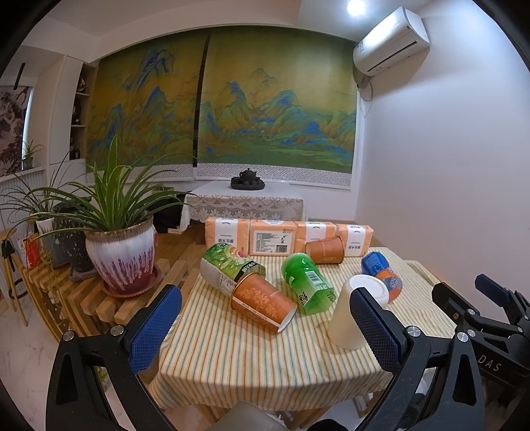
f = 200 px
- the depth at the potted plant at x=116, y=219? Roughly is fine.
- 31 centimetres
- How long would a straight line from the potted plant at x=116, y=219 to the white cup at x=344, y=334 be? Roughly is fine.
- 43 centimetres
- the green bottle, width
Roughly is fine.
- 5 centimetres
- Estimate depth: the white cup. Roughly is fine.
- 24 centimetres
